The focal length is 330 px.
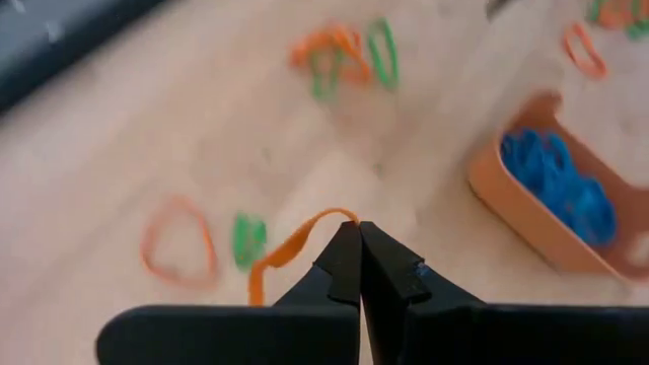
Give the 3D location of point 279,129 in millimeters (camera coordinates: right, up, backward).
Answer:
(-42, 49, -285)

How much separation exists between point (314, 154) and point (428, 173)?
0.104 metres

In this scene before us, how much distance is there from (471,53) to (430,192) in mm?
171

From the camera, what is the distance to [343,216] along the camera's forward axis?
27.2cm

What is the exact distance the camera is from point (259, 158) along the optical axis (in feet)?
0.900

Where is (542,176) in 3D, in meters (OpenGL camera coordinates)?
(0.182, 0.007, -0.275)

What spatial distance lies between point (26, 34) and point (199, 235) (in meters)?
0.209

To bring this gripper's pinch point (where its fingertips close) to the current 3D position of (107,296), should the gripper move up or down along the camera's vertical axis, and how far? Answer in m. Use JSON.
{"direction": "down", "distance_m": 0.058}

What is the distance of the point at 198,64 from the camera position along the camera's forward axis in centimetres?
29.1

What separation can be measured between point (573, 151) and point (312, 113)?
24.1 cm

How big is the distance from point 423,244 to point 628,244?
0.175m

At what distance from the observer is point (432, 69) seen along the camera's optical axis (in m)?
0.334

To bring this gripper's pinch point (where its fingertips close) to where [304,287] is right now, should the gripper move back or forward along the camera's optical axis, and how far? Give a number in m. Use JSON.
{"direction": "back", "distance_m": 0.046}

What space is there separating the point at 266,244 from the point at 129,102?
164 mm

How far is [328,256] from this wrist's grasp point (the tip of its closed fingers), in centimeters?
3.3

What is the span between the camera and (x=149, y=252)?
239 mm

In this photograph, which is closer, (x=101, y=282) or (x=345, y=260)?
(x=345, y=260)

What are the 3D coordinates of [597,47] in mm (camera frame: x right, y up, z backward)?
(322, 165, -387)

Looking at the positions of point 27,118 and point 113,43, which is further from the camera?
point 113,43

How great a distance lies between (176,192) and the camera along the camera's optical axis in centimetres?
25.5

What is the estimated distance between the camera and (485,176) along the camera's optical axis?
27.3 centimetres

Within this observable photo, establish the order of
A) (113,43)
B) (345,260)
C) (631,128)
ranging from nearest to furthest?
1. (345,260)
2. (113,43)
3. (631,128)

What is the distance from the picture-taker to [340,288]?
0.063 metres

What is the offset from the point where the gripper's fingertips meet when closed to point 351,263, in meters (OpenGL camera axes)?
(-0.005, 0.001, 0.034)

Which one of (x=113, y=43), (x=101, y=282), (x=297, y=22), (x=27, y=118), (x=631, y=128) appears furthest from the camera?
(x=631, y=128)

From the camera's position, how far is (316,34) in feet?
1.055

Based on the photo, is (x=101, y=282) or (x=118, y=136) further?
(x=118, y=136)
